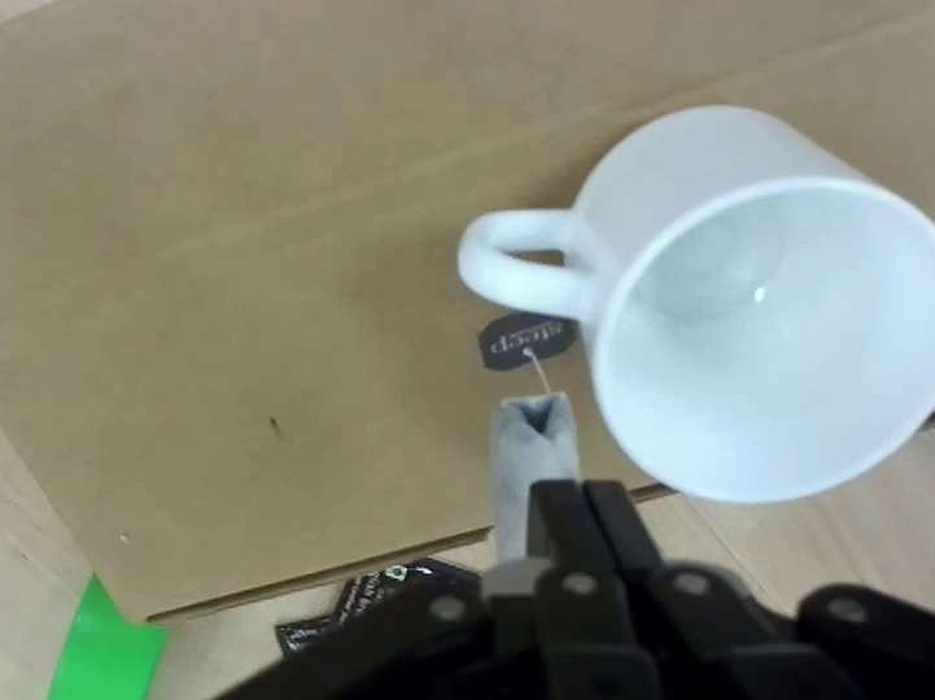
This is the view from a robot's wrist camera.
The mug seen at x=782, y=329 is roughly 3in across.
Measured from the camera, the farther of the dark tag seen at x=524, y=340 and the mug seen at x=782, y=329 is the dark tag.
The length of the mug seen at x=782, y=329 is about 4in.
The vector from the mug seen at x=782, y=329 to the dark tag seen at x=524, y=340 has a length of 3in.
